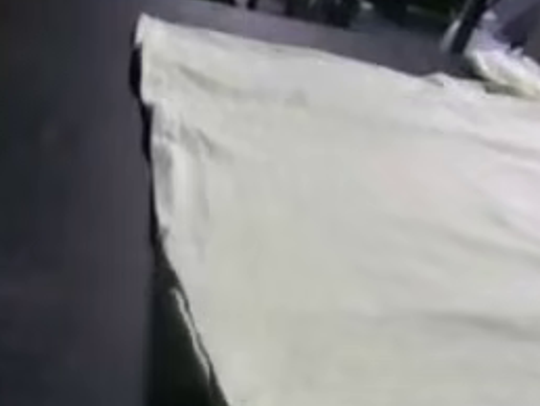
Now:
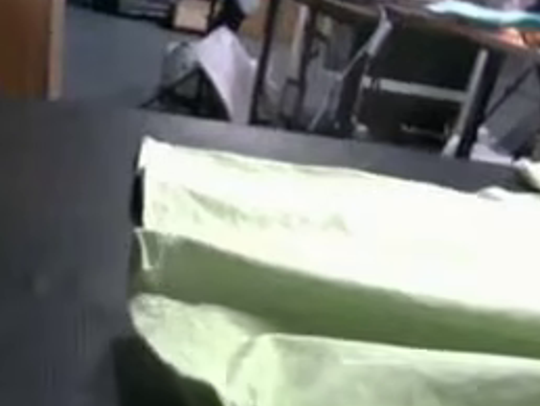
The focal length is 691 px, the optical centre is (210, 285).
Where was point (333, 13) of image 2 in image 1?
out of view
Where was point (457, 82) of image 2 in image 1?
out of view
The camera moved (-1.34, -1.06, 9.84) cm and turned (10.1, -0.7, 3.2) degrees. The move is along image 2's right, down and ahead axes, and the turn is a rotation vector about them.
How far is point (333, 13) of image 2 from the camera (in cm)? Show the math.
In image 1: out of view, so can't triangulate
Depth ≈ 224.4 cm
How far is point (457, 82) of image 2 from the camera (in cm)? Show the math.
In image 1: out of view, so can't triangulate
Depth ≈ 396.0 cm
